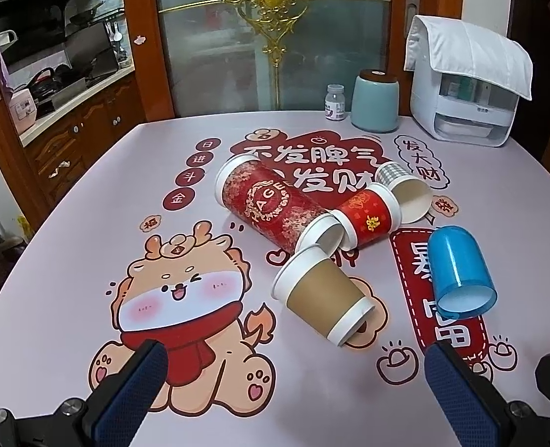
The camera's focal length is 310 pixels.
Can you tell how far the white appliance near <468, 89> is from the camera?
(1) 79 inches
(2) 21 inches
(3) 11 inches
(4) 41 inches
(2)

Depth estimate for the small white bottle near <334, 102>, please.
(1) 40 inches
(2) 60 inches
(3) 18 inches
(4) 27 inches
(4)

Give me the depth of the small red cup near <367, 220>.
(1) 25 inches
(2) 8 inches
(3) 4 inches
(4) 14 inches
(4)

How far back from the lens is the brown paper cup near <323, 295>?
(1) 17 inches
(2) 10 inches
(3) 28 inches
(2)

I want to know how far the table near <46, 277> is from the camera.
(1) 15 inches
(2) 28 inches
(1)

what depth is the spot at <103, 215> at
(1) 4 inches
(2) 19 inches
(3) 40 inches
(4) 9 inches
(2)

